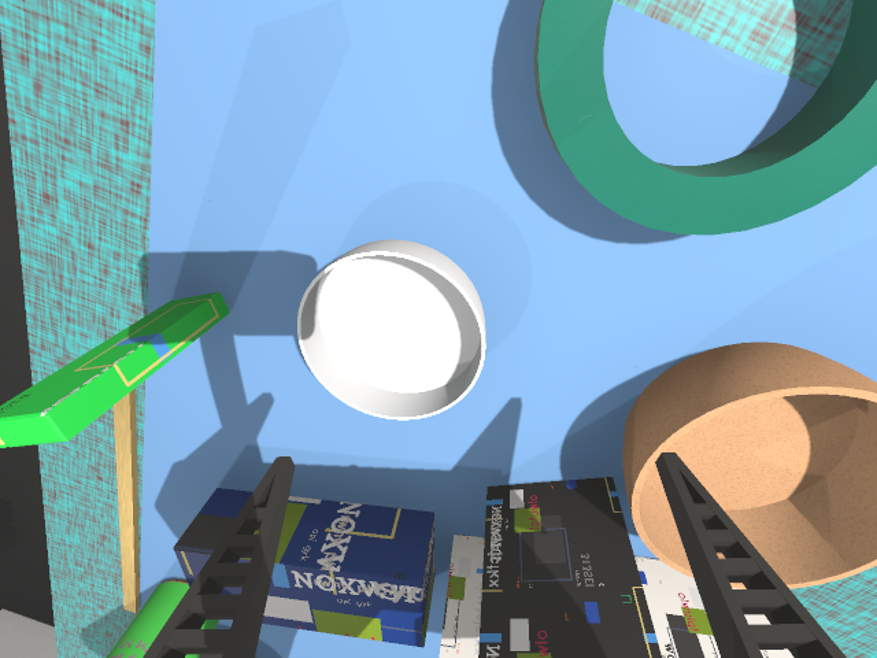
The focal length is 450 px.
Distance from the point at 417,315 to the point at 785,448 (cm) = 17.9
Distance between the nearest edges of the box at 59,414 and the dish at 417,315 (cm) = 4.3
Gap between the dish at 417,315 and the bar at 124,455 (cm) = 11.7
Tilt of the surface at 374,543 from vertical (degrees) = 0
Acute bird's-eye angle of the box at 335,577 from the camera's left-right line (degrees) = 0
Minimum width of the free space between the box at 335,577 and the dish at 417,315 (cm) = 8.3
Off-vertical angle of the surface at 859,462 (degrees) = 12
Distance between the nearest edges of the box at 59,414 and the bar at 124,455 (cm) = 5.6
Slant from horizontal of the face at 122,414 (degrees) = 1
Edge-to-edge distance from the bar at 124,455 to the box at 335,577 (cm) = 5.2
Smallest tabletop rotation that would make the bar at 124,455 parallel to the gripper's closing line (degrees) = 71
